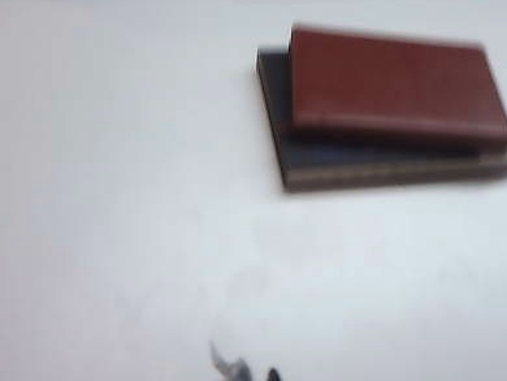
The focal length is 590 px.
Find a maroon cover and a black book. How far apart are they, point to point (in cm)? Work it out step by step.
Maroon cover: pixel (360, 86), depth ≈ 58.7 cm
Black book: pixel (311, 161), depth ≈ 54.1 cm
Difference in the image plane ≈ 8.9 cm
Depth difference = 58.7 - 54.1 = 4.6 cm
Total distance = √(difference in the image plane² + depth difference²) = √(8.9² + 4.6²) = 10.0 cm
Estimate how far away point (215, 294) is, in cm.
46.2
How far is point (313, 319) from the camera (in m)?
0.46
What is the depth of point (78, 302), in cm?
44.1
